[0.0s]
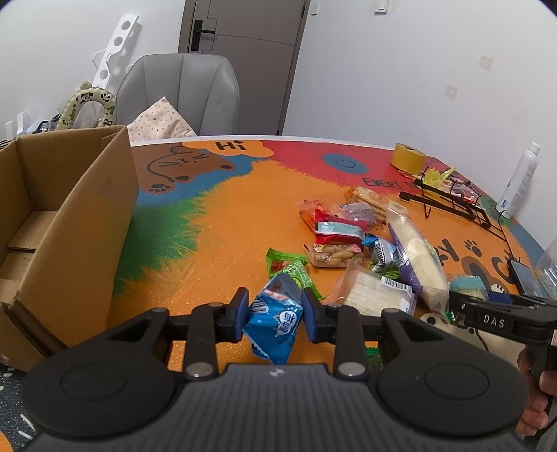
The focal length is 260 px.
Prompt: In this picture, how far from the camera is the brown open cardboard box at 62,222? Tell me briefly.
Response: Somewhere near 9.9 cm.

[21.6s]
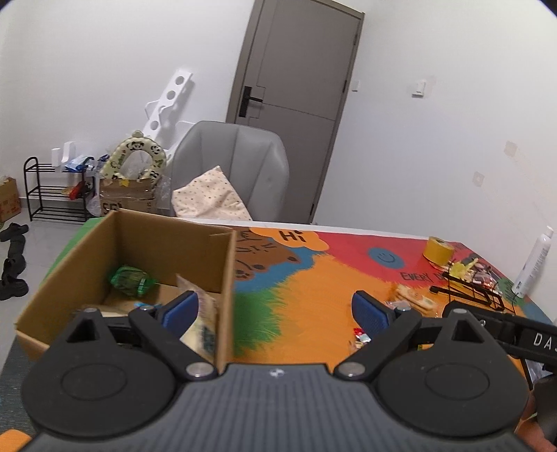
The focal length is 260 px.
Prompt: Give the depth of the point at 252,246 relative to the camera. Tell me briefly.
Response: Depth: 47.3 cm.

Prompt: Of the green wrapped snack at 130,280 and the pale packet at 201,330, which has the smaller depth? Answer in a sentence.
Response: That's the pale packet.

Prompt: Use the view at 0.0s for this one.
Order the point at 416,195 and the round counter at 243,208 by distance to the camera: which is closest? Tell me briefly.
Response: The round counter at 243,208, I think.

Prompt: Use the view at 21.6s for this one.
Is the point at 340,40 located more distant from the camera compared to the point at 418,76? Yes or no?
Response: Yes

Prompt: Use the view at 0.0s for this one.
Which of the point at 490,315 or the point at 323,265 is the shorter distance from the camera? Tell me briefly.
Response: the point at 490,315

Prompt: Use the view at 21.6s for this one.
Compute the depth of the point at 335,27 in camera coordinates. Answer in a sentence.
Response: It's about 151.4 cm away.

